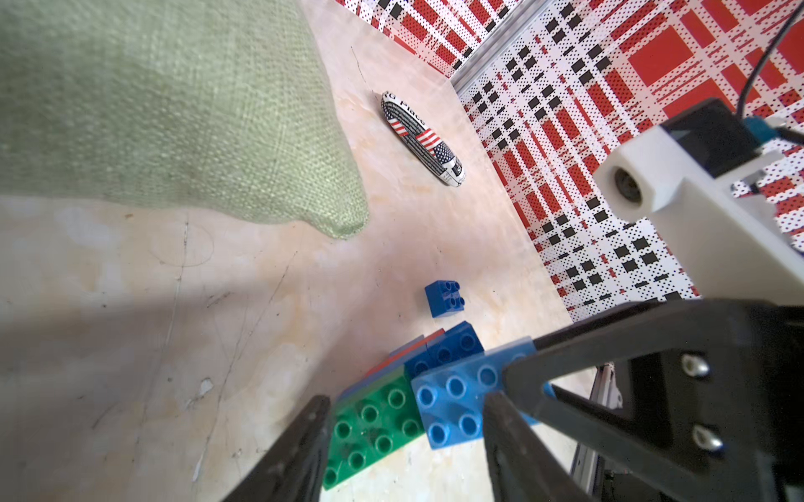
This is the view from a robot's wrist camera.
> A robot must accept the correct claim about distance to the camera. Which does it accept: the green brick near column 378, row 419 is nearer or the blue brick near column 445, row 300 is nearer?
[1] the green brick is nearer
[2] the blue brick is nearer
1
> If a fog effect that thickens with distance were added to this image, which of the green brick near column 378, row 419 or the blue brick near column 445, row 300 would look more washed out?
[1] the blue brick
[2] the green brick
1
